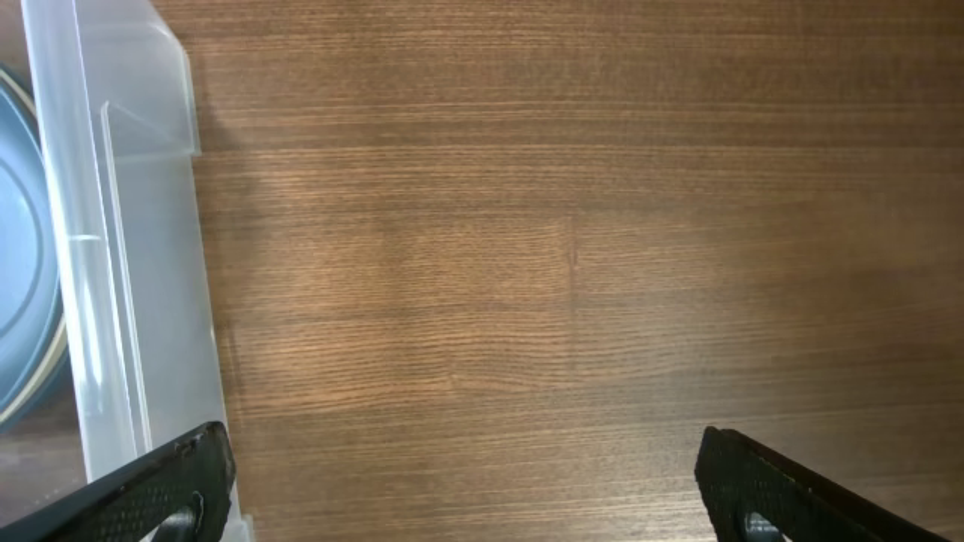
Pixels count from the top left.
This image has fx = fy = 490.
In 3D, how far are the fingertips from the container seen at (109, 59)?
18.0 centimetres
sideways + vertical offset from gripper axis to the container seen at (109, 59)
left 12.7 centimetres / up 6.8 centimetres
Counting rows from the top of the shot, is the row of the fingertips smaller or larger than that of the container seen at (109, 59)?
larger
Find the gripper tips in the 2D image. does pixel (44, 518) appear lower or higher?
lower
